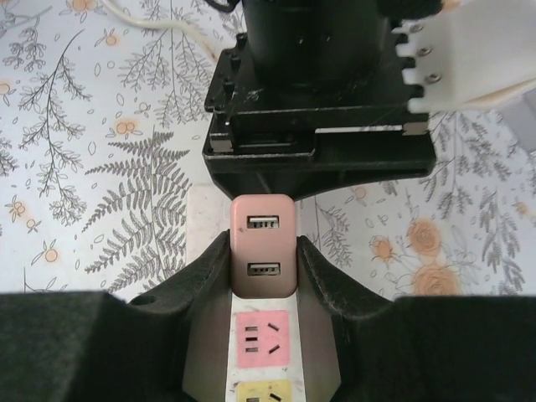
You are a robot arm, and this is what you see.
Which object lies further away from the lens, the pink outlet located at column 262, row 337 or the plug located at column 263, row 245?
the pink outlet
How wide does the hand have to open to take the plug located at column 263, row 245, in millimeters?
about 25 millimeters
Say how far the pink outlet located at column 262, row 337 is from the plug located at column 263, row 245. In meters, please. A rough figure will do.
about 0.11 meters
